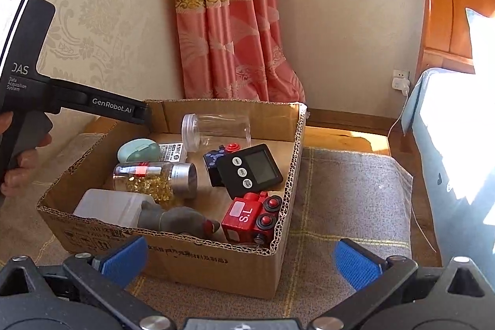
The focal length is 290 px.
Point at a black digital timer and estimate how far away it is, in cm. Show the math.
Pixel: (252, 169)
Endpoints: (220, 179), (276, 163)
Size in the image = sqrt((276 - 220)**2 + (179 - 163)**2) = 58 px
Actual size ~ 6.8 cm
Depth = focal length * actual size / size in the image = 290 * 6.8 / 58 = 34.0 cm
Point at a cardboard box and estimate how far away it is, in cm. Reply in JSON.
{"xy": [209, 265], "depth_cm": 22.5}
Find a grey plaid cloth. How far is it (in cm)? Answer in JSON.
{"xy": [346, 200], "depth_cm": 33.8}
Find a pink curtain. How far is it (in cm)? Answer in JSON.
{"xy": [229, 19], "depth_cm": 81.9}
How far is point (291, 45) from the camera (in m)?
1.298
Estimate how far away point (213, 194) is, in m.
0.339
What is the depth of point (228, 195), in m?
0.336
